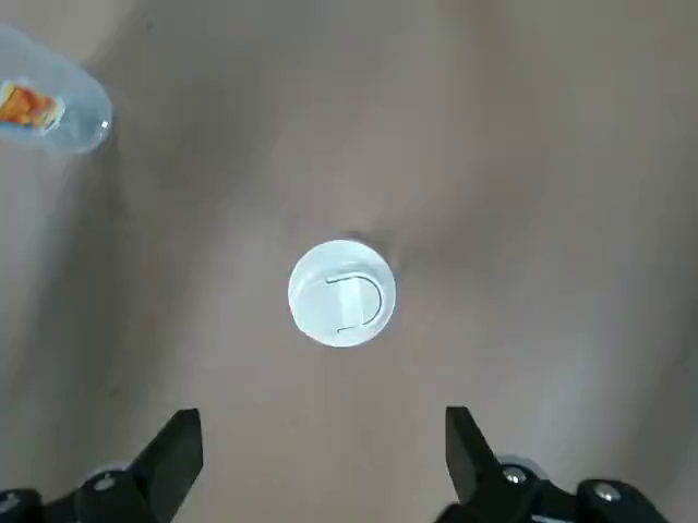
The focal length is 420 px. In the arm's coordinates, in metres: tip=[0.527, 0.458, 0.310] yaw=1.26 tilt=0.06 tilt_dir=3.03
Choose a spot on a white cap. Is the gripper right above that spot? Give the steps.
White cap: at (343, 282)
Going straight down, the gripper lands at: (346, 296)
Error right in the image ≈ 0.005 m
Error up in the image ≈ 0.043 m
Image right, in the arm's axes = (cos(yaw), sin(yaw)) = (cos(1.26), sin(1.26)) = (0.306, 0.952)
Image up, in the arm's axes = (-sin(yaw), cos(yaw)) = (-0.952, 0.306)
Move = error right * image right + error up * image up = 0.005 * (0.306, 0.952) + 0.043 * (-0.952, 0.306) = (-0.039, 0.018) m
New position = tip + move = (0.527, 0.458) + (-0.039, 0.018) = (0.488, 0.476) m
Length of the move = sqrt((-0.039)^2 + 0.018^2) = 0.043 m
Lined up (within 0.02 m)? 0.043 >= 0.02, so no
